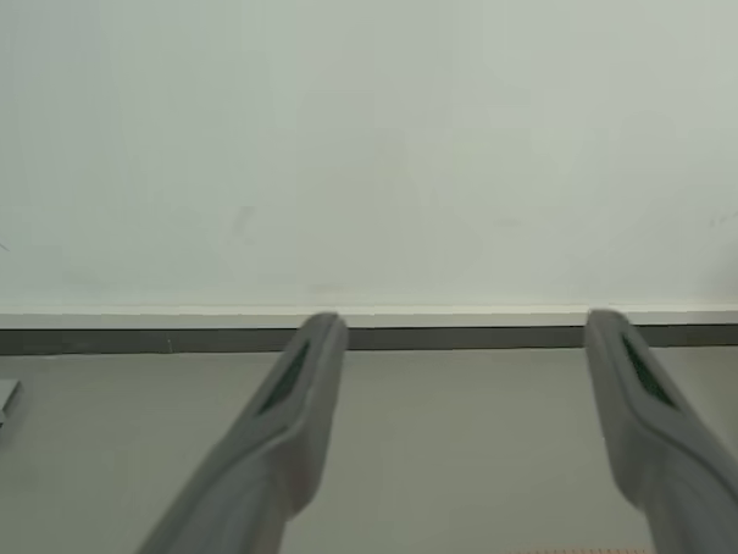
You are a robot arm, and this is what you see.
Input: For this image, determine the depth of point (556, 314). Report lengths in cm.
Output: approx. 75.1 centimetres
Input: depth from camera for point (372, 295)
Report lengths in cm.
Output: approx. 74.4 centimetres
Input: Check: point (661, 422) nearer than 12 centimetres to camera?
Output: yep
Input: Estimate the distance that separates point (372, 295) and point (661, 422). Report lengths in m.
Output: approx. 0.670 metres
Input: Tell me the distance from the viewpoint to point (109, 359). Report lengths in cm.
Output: approx. 78.1 centimetres
